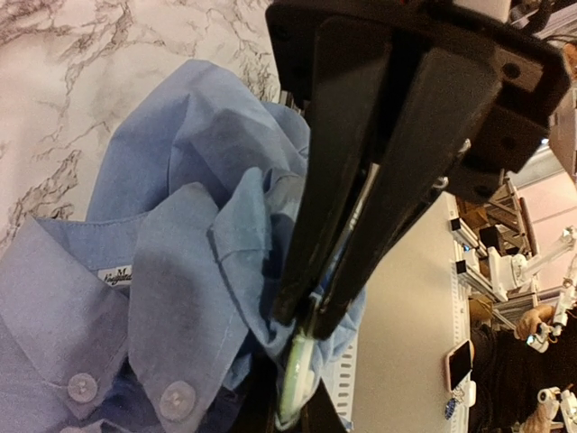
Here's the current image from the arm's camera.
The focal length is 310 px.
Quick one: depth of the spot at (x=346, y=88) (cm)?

6.6

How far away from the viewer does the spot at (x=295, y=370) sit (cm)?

6.6

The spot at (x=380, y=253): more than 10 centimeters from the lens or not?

no

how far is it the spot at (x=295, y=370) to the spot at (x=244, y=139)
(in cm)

12.5

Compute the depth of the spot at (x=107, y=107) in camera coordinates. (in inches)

8.1

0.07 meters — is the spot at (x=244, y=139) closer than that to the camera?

no

